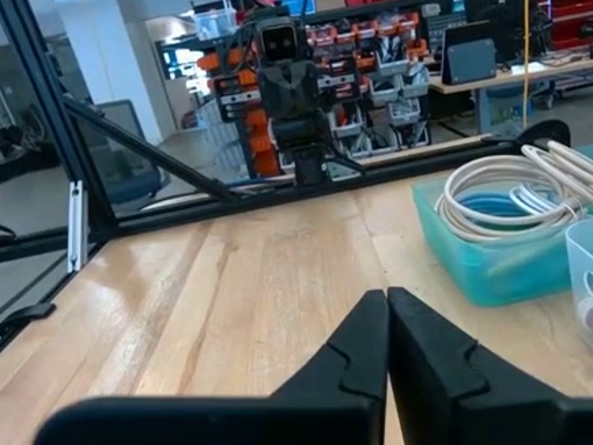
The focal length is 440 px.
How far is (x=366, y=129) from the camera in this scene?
7.870 feet

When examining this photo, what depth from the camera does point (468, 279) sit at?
377 mm

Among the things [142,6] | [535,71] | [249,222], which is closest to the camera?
[249,222]

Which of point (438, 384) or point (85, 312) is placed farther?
point (85, 312)

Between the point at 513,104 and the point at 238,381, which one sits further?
the point at 513,104

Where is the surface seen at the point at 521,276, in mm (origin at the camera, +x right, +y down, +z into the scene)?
(197, 47, 367)

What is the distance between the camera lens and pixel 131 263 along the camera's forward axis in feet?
2.168

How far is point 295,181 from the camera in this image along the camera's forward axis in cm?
78.2

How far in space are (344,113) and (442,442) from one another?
2387mm

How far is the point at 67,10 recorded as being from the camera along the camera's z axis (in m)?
4.440

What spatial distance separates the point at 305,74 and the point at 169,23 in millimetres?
4619

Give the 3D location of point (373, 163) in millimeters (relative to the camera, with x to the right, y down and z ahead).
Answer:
(141, -106, 796)

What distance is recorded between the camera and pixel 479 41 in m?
2.204

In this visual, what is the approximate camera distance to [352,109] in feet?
7.713

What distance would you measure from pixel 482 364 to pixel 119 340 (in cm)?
46.3

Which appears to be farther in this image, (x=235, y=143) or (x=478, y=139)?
(x=235, y=143)

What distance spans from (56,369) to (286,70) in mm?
410

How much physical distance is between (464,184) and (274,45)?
297 millimetres

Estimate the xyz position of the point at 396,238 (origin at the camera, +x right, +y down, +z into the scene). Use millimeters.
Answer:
(126, 20, 545)

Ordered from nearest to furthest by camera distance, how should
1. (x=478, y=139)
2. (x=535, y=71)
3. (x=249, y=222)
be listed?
(x=249, y=222) < (x=478, y=139) < (x=535, y=71)

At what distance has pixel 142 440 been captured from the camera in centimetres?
3.7

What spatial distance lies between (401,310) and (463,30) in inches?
97.41

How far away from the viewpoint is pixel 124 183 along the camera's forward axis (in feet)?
11.181
